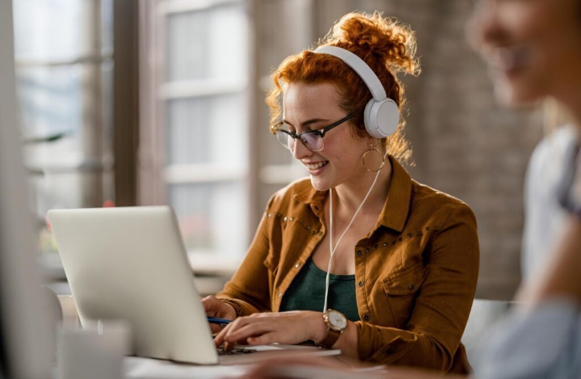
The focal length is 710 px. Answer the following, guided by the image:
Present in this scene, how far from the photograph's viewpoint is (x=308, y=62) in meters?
1.74

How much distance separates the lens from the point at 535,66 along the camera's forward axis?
791 mm

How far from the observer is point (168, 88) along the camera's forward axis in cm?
419

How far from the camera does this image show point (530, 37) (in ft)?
2.58

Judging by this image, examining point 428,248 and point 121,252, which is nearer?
point 121,252

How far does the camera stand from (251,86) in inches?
157

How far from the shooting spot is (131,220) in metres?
1.13

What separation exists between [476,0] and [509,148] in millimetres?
3645

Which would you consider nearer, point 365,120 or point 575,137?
point 575,137

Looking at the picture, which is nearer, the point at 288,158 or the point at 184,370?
the point at 184,370

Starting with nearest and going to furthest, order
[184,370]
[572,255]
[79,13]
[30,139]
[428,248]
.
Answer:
[572,255]
[184,370]
[428,248]
[30,139]
[79,13]

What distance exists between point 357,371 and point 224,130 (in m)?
3.14

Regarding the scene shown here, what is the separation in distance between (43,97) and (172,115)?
836 millimetres

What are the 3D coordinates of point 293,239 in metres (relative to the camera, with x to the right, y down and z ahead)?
(0.01, 0.13, 1.81)

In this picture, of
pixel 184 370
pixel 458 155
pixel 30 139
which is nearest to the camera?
pixel 184 370

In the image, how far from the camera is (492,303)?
5.38 feet

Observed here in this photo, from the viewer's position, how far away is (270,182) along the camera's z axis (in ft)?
13.1

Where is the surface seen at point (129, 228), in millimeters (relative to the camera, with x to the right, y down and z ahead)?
(-255, 63, 1133)

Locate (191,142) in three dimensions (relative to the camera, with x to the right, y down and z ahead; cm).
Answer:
(-58, -28, 421)

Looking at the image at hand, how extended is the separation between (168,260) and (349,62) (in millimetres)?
822

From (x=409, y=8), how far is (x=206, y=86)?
1300mm

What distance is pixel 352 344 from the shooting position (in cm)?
136

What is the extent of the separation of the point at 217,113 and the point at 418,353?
2908 millimetres
